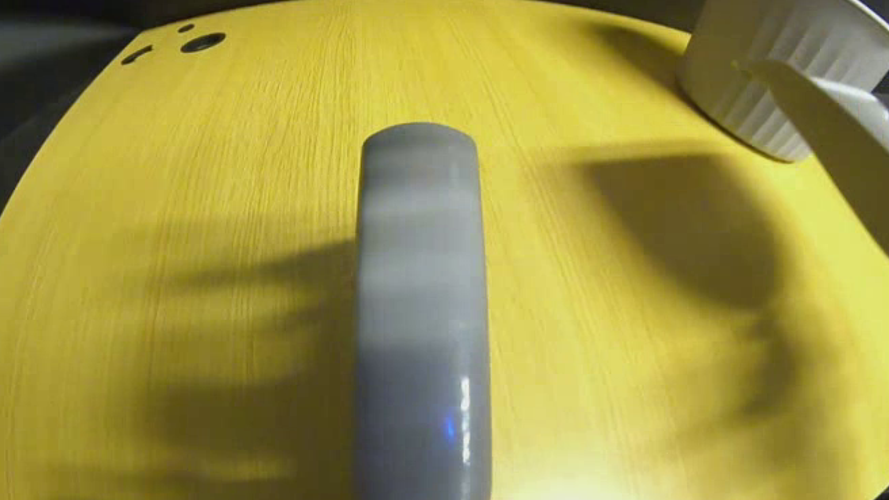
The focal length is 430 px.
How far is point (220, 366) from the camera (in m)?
0.194
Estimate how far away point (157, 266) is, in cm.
21.6
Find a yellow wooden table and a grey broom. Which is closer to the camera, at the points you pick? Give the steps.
Yellow wooden table: at (183, 268), depth ≈ 21.6 cm
Grey broom: at (422, 363), depth ≈ 10.4 cm
Depths: 10.4 < 21.6
Answer: grey broom
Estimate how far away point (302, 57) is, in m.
0.314
